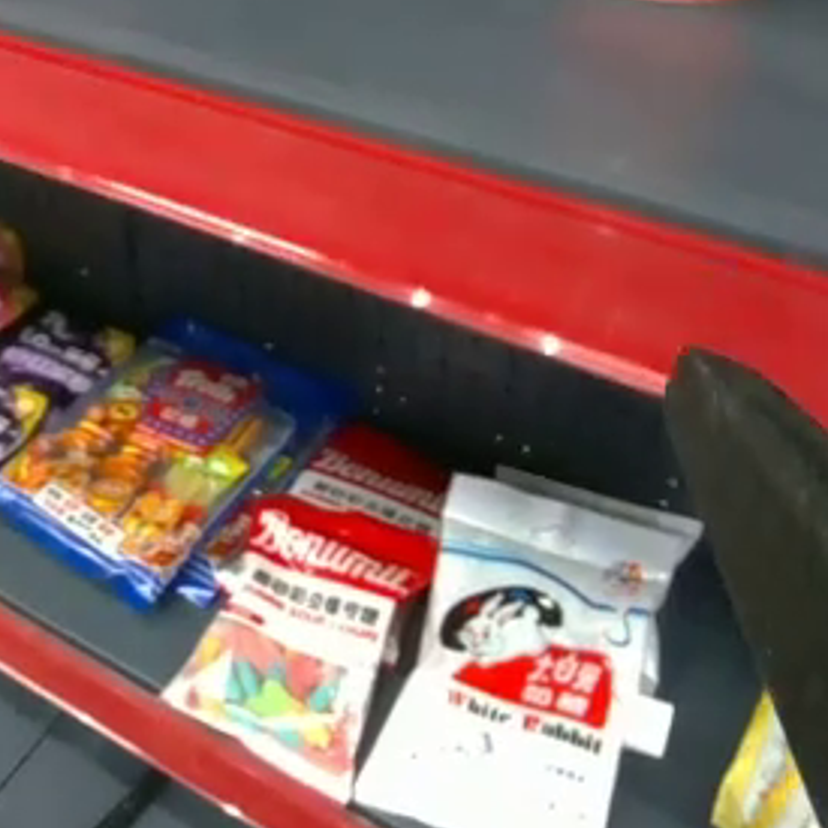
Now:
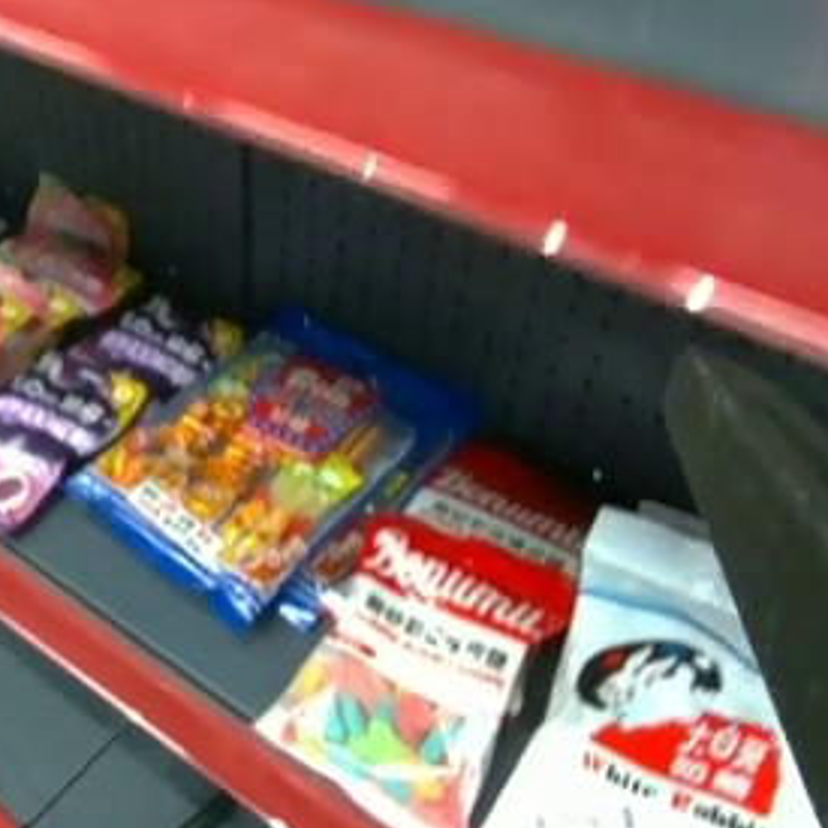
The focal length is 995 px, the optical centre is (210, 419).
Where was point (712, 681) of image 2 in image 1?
[554, 618]
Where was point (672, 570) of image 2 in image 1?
[521, 525]
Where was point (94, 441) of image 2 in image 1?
[1, 450]
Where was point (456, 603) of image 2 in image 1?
[332, 570]
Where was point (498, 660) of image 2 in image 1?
[370, 617]
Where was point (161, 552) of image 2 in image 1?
[67, 547]
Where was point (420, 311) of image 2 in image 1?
[292, 310]
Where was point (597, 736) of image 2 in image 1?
[459, 674]
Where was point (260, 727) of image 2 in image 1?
[166, 696]
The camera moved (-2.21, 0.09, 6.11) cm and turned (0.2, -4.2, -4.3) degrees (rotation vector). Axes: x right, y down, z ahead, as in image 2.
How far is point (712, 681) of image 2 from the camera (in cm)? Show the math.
Match in image 1: (554, 618)
Lens distortion: small
Without the rotation = (554, 618) rotated by (-0.2, 4.2, 4.3) degrees = (621, 656)
Parallax in x = 621 - 712 = -91 px
Pixels from centre = 621 - 210 = 411 px
Depth = (focal length * move right - pixels from centre * move ahead) / parallax = (995 * (-2.21) - 411 * 6.11) / (-91) = (-2198.95 - 2511.21) / (-91) = -4710.16 / (-91) = 51.8 cm
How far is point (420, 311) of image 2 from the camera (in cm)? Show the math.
Match in image 1: (292, 310)
Lens distortion: small
Without the rotation = (292, 310) rotated by (-0.2, 4.2, 4.3) degrees = (374, 322)
Parallax in x = 374 - 420 = -46 px
Pixels from centre = 374 - 210 = 164 px
Depth = (focal length * move right - pixels from centre * move ahead) / parallax = (995 * (-2.21) - 164 * 6.11) / (-46) = (-2198.95 - 1002.04) / (-46) = -3200.99 / (-46) = 69.6 cm
